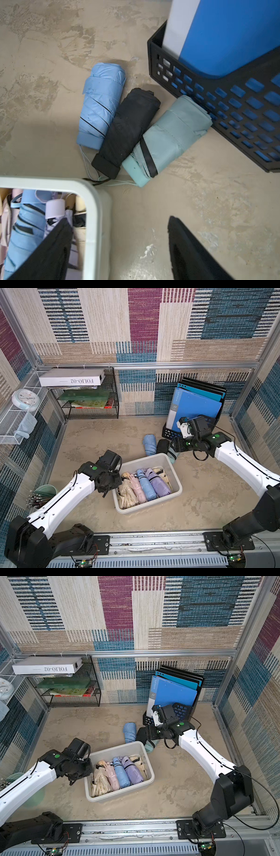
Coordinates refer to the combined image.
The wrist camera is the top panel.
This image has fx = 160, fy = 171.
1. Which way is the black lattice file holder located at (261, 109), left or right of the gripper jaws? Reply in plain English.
Right, judging by the image.
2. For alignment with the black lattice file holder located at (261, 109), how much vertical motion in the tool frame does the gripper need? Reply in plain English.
Looks like 1.5 inches up.
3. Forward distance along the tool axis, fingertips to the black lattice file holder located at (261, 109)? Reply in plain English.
Around 4.3 inches to go.
